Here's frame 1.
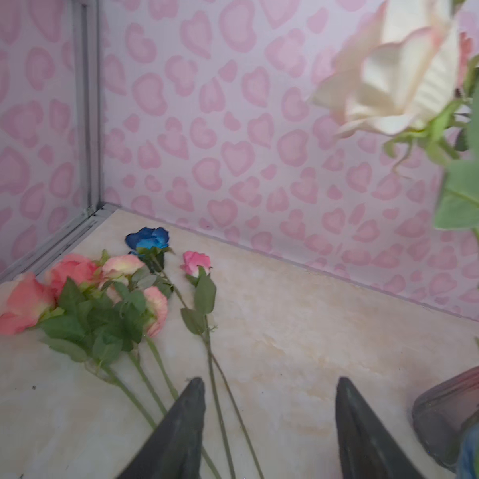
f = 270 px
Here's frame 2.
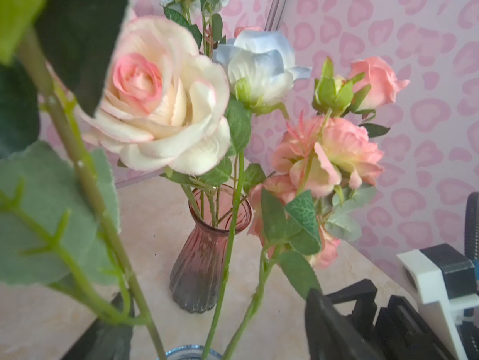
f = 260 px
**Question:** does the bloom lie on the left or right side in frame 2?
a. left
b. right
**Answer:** a. left

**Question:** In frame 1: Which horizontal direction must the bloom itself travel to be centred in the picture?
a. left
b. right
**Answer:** b. right

